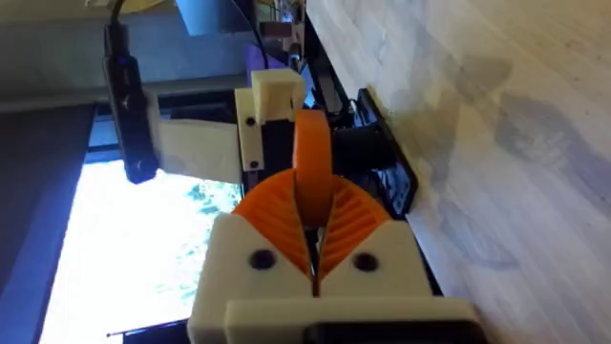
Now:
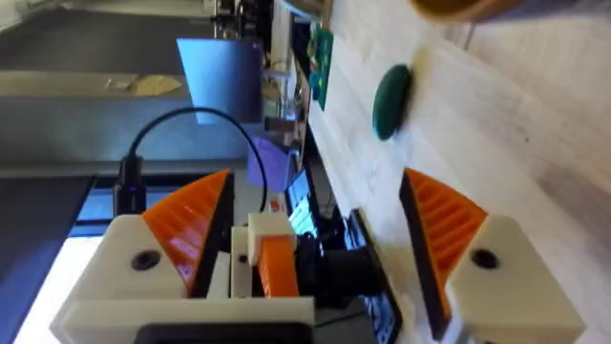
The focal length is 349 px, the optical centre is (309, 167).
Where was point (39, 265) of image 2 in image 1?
[62, 192]
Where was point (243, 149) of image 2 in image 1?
[242, 63]
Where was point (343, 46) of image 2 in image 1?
out of view
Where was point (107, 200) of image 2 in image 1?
[111, 125]
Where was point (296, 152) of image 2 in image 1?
[296, 56]
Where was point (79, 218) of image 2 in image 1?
[90, 145]
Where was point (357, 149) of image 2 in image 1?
[363, 21]
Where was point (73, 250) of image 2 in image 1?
[92, 176]
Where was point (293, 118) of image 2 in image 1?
[290, 19]
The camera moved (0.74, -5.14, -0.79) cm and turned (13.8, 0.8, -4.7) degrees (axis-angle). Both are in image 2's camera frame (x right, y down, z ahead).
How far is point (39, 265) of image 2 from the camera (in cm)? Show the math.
Match in image 1: (62, 192)
Lens distortion: small
With the camera's turn undone = (62, 192) rotated by (-13.8, -0.8, 4.7) degrees = (39, 258)
Shift in y = 258 - 265 = -7 px, too small to triangulate
Depth ≈ 254.6 cm
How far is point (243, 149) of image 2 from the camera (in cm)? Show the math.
Match in image 1: (242, 63)
Lens distortion: small
With the camera's turn undone = (242, 63) rotated by (-13.8, -0.8, 4.7) degrees = (245, 145)
Shift in y = 145 - 149 = -4 px, too small to triangulate
Depth ≈ 372.7 cm
